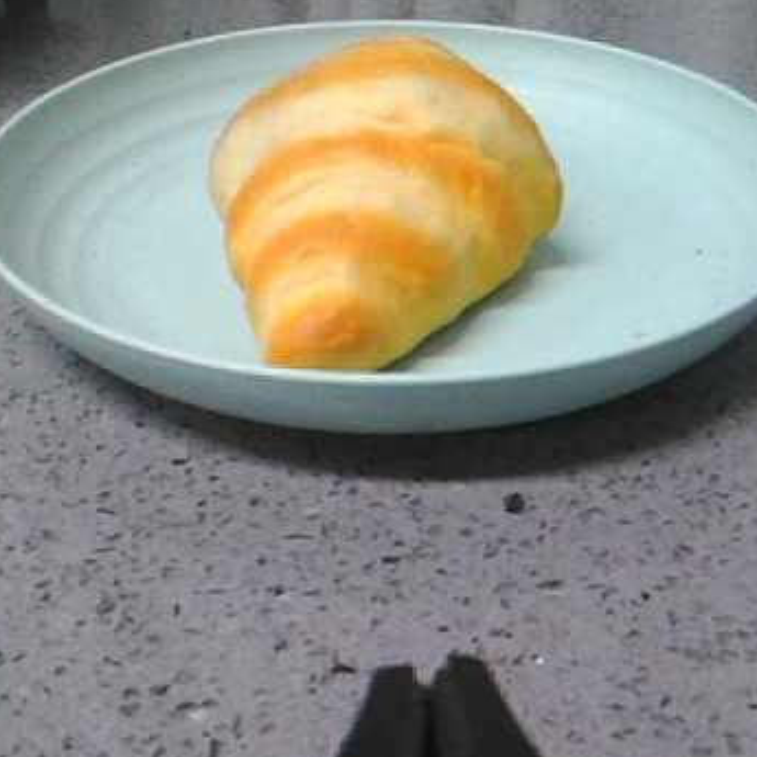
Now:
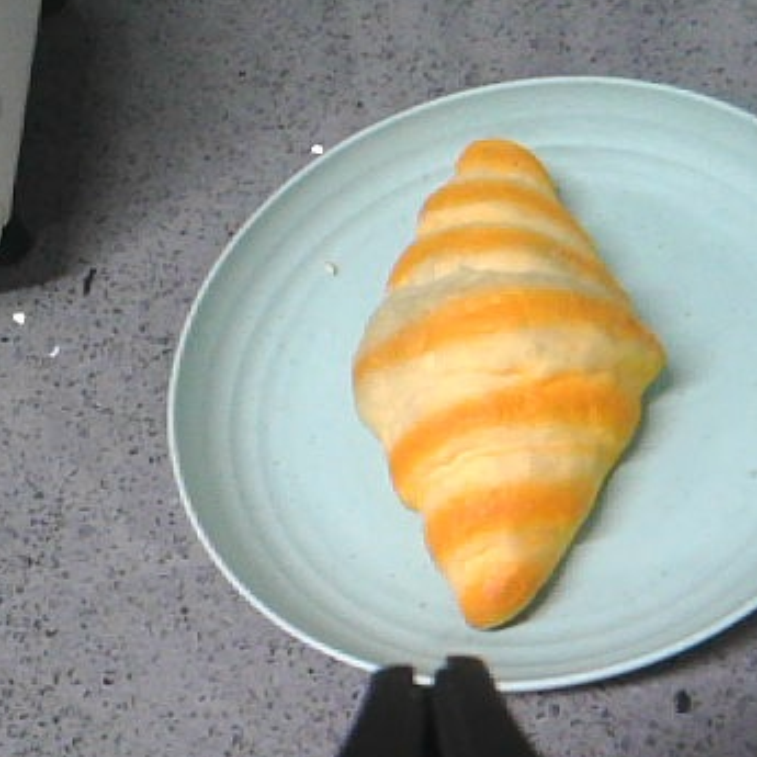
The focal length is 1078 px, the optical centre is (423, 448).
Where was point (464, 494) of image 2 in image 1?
[306, 223]
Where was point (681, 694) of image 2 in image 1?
[514, 496]
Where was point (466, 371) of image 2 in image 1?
[343, 114]
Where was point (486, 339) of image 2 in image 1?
[373, 86]
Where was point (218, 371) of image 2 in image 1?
[62, 157]
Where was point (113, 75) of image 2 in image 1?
[57, 16]
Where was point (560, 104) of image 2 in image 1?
[497, 52]
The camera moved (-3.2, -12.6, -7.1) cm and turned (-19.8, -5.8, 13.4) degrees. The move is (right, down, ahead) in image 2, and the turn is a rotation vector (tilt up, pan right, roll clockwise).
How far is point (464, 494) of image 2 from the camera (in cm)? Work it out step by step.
In image 1: (306, 223)
Lens distortion: small
Without the rotation = (306, 223) rotated by (19.8, 5.8, -13.4) degrees = (304, -180)
Shift in y = -180 - 494 = -674 px
Pixels from centre = -180 - 448 = -628 px
Depth = (focal length * move down - pixels from centre * move ahead) / shift = (1078 * (-12.6) - (-628) * (-7.1)) / (-674) = (-13582.8 - 4458.8) / (-674) = -18041.6 / (-674) = 26.8 cm
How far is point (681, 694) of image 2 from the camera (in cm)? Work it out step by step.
In image 1: (514, 496)
Lens distortion: small
Without the rotation = (514, 496) rotated by (19.8, 5.8, -13.4) degrees = (596, 76)
Shift in y = 76 - 694 = -618 px
Pixels from centre = 76 - 448 = -372 px
Depth = (focal length * move down - pixels from centre * move ahead) / shift = (1078 * (-12.6) - (-372) * (-7.1)) / (-618) = (-13582.8 - 2641.2) / (-618) = -16224 / (-618) = 26.3 cm
